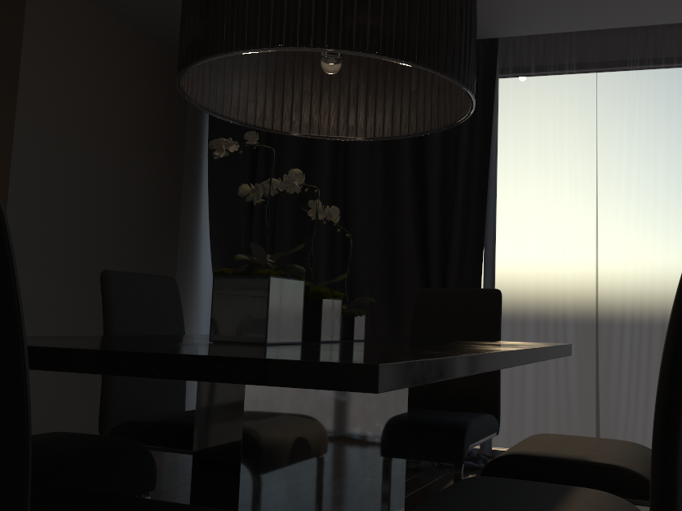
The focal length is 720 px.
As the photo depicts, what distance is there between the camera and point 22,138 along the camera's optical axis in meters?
3.68

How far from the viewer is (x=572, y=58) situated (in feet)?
14.3

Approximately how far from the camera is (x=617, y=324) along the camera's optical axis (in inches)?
163

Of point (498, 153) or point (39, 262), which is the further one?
point (498, 153)

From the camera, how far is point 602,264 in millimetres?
4200

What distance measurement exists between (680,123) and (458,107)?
2792 mm

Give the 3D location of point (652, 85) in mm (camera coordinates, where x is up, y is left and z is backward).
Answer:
(1048, -1913, -4215)

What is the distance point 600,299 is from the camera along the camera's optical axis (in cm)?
419

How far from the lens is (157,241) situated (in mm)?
4637

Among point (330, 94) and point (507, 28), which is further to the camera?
point (507, 28)

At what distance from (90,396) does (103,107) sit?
159cm

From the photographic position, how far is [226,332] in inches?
64.3

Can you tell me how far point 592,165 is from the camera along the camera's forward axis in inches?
168

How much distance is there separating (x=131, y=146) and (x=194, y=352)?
3448 millimetres

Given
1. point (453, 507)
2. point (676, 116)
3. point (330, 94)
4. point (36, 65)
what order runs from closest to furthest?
1. point (453, 507)
2. point (330, 94)
3. point (36, 65)
4. point (676, 116)

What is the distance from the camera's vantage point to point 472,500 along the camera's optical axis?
1331 millimetres

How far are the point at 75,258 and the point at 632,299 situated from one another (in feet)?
10.4

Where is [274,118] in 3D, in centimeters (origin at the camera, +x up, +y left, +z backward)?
(42, 20, -221)

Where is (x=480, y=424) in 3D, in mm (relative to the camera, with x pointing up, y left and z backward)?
(-592, -486, -2487)

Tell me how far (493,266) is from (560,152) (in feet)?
2.72

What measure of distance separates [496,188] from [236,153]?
1843 mm

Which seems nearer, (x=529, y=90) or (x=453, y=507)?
(x=453, y=507)

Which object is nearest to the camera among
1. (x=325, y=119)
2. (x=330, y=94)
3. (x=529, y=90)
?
(x=330, y=94)
